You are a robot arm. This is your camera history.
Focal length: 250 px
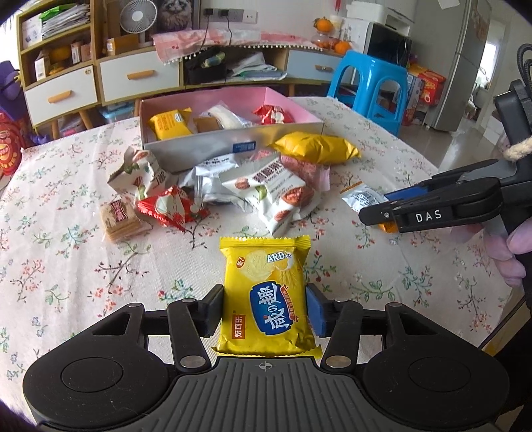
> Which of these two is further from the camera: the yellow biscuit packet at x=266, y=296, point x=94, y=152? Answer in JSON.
{"value": "point x=94, y=152"}
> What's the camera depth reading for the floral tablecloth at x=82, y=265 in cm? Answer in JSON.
{"value_cm": 18.9}
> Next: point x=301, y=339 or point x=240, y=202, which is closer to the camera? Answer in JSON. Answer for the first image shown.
{"value": "point x=301, y=339"}
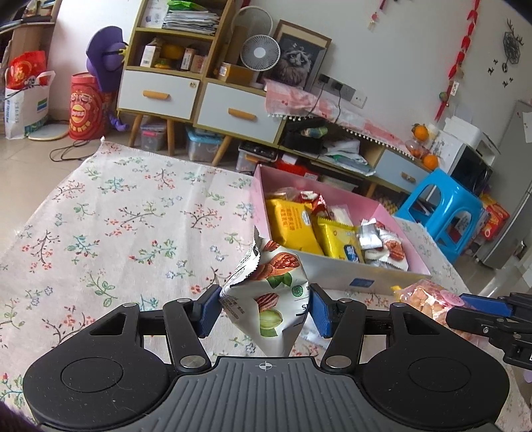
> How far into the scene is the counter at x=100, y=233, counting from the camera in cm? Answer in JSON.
{"value_cm": 23.2}
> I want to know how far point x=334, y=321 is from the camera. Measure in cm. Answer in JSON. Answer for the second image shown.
{"value_cm": 9.6}
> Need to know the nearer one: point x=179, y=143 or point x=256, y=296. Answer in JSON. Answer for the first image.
{"value": "point x=256, y=296"}
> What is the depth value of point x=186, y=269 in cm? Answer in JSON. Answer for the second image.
{"value_cm": 24.1}
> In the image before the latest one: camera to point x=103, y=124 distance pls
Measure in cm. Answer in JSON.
{"value_cm": 98.3}
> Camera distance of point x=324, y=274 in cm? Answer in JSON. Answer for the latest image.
{"value_cm": 26.1}
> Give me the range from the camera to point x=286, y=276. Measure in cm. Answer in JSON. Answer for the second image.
{"value_cm": 13.0}
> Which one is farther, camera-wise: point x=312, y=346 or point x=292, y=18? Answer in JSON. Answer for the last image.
{"value": "point x=292, y=18"}
